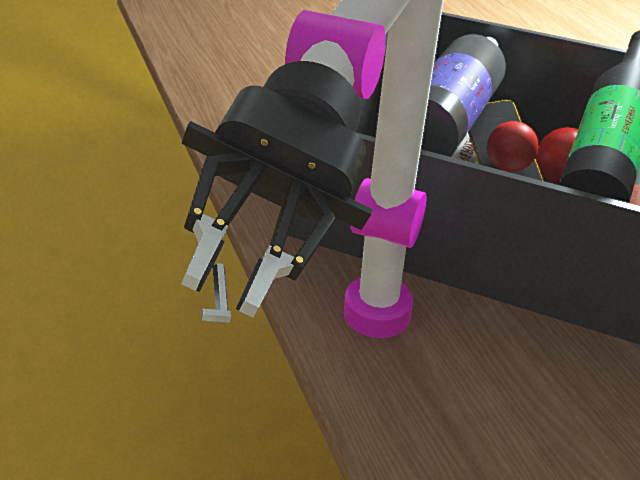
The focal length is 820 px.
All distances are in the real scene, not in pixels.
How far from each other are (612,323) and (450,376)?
203mm

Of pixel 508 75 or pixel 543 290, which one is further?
pixel 508 75

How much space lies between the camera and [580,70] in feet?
3.863

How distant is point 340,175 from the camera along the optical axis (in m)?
0.530

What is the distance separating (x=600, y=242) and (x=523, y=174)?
0.225m

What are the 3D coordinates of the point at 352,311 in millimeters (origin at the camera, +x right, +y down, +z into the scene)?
(36, 79, 904)

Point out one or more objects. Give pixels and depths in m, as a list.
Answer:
- hex key (220, 298): 0.459 m

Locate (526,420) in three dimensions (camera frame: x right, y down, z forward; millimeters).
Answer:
(209, 183, 829)

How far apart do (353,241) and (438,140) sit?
0.165 metres

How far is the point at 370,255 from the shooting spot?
34.05 inches

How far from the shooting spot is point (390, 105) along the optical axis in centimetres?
76.4

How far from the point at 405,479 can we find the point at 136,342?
1179 mm

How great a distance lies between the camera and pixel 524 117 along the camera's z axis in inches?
49.36

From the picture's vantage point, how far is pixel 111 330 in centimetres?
186.5

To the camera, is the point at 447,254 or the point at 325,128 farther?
the point at 447,254

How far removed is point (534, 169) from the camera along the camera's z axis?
1.078 m

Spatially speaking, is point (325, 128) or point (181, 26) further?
point (181, 26)

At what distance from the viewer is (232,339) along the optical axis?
1858mm
